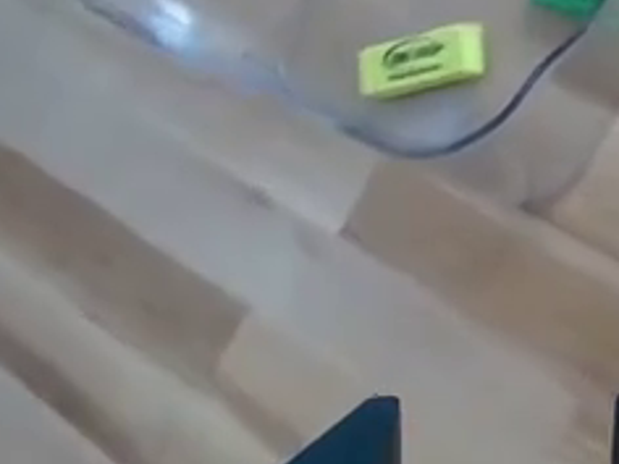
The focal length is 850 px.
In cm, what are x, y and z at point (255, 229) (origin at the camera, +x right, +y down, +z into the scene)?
(-2.1, -0.1, 36.5)

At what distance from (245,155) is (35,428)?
0.508 ft

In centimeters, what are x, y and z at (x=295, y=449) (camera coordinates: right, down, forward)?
(-0.5, 8.6, 33.5)

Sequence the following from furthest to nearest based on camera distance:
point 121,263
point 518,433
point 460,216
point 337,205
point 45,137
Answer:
point 45,137, point 121,263, point 337,205, point 460,216, point 518,433

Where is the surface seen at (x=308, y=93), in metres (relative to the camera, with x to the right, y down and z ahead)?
(0.001, -0.058, 0.367)

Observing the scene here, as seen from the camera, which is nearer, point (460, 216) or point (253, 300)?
point (460, 216)

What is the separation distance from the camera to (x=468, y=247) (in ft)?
1.049

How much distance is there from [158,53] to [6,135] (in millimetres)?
91

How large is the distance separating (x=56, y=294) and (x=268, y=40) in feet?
0.494

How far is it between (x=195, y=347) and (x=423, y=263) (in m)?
0.106

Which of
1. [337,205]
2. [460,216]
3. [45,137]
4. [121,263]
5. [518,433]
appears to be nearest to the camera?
[518,433]

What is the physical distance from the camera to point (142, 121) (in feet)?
1.328

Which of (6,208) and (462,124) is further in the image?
(6,208)

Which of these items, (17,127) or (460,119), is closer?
(460,119)

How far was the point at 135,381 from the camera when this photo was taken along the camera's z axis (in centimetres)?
37.6

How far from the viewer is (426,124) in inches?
13.34

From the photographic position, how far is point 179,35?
405 mm

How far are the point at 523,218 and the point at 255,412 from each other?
133mm

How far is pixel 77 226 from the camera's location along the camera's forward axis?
16.09 inches

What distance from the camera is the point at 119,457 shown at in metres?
0.372

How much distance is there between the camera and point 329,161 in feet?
1.167

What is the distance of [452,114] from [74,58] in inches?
7.74

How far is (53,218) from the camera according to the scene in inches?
16.38
